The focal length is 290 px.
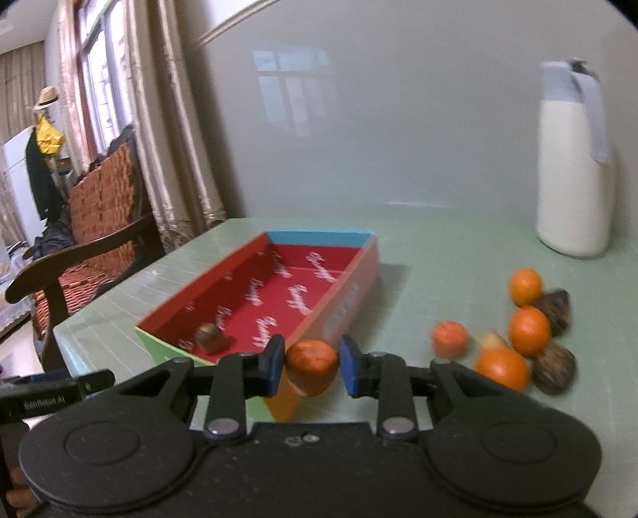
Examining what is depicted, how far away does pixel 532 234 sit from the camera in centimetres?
37.9

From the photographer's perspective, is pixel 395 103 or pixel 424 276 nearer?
pixel 424 276

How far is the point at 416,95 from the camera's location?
0.430m

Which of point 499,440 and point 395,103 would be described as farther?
point 395,103

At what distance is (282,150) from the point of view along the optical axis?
64.7 centimetres

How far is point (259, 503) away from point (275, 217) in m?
0.748

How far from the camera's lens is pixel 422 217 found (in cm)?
52.2

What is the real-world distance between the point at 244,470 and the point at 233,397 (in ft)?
0.086

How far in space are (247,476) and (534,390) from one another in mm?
226

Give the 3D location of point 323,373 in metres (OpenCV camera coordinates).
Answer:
(0.005, 0.045, 0.125)

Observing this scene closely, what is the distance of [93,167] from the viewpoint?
1206mm

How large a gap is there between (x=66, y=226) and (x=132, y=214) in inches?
59.33

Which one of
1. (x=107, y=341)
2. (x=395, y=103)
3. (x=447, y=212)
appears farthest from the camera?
(x=447, y=212)

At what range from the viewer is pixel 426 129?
0.452 metres

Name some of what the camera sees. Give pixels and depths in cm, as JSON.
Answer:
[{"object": "orange-red fruit", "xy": [312, 365], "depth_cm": 12.5}, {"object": "box", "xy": [342, 295], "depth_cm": 26.3}]

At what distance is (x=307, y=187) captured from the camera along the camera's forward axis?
2.157 feet

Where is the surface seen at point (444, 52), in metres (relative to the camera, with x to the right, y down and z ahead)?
(0.222, -0.370, 0.359)

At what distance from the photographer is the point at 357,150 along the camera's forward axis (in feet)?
1.795
